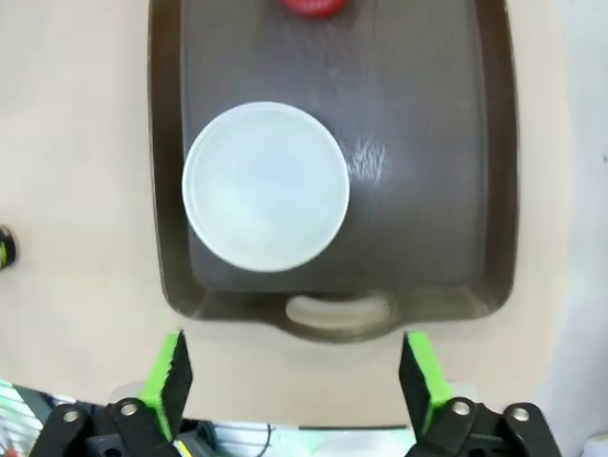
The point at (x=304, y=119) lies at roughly twenty-six centimetres from the camera.
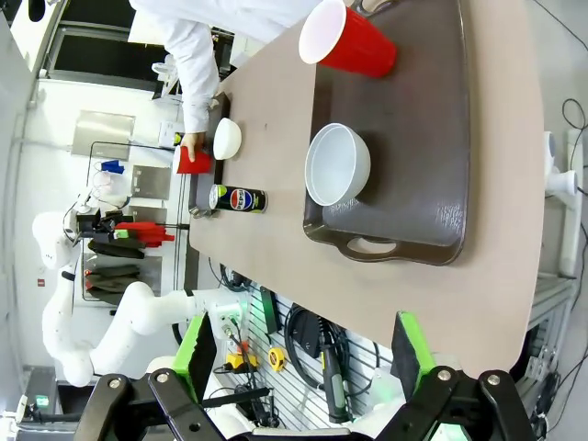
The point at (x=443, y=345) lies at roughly thirty-four centimetres from the camera.
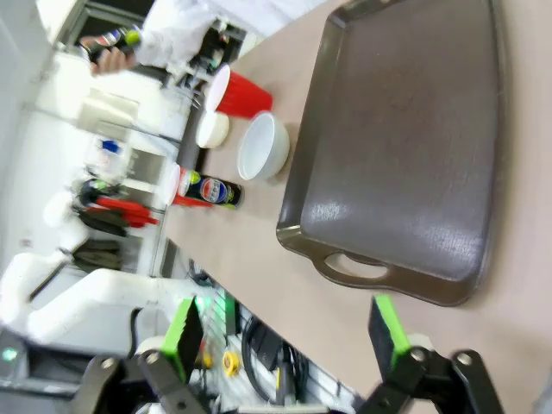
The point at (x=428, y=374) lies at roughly ten centimetres from the camera.
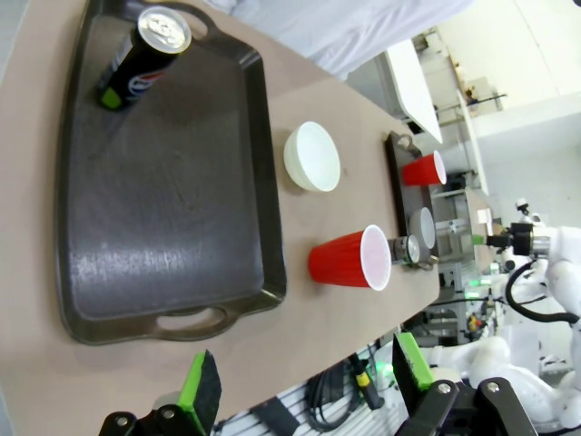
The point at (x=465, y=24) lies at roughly four hundred six centimetres from the camera.
